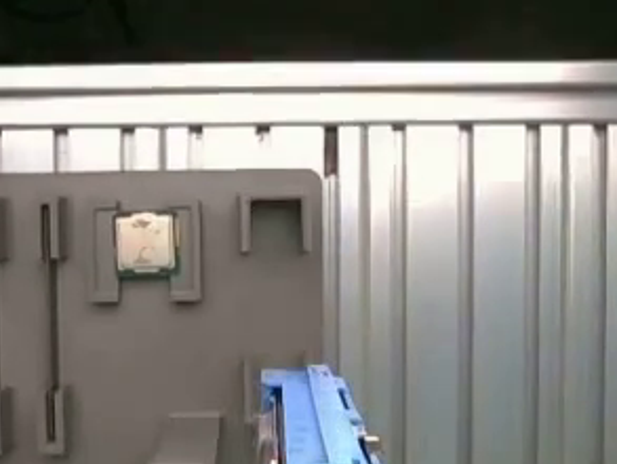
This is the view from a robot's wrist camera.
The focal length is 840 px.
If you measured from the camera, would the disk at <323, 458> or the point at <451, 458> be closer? disk at <323, 458>
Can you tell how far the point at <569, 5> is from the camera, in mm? 1343
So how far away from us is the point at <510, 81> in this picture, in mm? 499
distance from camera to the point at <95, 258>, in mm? 471
